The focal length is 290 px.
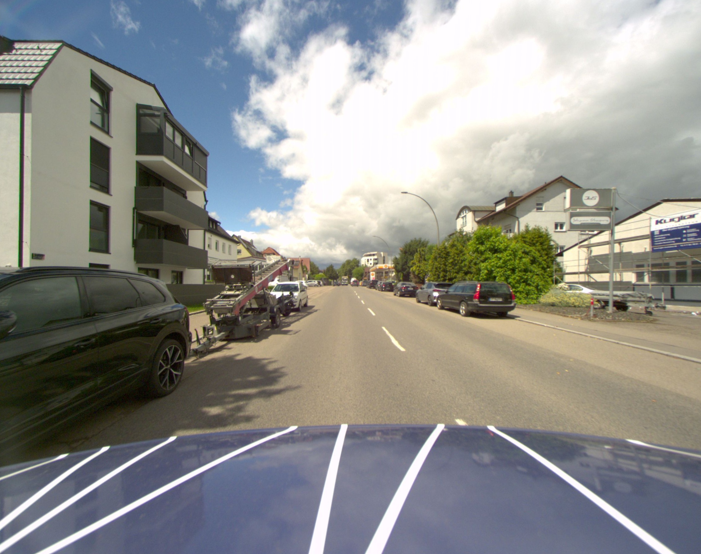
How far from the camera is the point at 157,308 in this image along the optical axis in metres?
4.06

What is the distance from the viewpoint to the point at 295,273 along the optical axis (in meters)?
67.1

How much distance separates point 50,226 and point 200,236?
11.6m

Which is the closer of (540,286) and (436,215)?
(540,286)

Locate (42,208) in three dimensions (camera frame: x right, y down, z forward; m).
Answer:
(-11.32, -2.52, 10.32)

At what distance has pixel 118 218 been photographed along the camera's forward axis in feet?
45.8

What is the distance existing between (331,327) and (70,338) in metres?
7.69

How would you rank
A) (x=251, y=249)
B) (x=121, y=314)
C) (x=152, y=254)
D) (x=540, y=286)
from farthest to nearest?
(x=251, y=249)
(x=540, y=286)
(x=152, y=254)
(x=121, y=314)

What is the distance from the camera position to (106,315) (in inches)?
137

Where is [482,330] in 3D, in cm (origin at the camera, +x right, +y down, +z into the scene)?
(427, 176, 932)

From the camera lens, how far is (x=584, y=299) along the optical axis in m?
13.4

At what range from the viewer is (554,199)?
113 ft

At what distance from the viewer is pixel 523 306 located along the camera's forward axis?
1530 cm

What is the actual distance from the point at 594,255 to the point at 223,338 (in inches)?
1048

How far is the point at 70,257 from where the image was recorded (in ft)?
37.4

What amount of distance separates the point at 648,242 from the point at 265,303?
23.5m

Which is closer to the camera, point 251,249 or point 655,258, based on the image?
point 655,258

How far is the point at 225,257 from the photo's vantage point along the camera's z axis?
3815 cm

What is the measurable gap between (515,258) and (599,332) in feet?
27.4

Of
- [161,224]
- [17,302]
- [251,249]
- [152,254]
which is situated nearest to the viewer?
[17,302]

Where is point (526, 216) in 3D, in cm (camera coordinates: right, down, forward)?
(2077, -710, 3416)

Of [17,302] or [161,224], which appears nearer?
[17,302]

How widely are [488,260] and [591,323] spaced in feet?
22.6
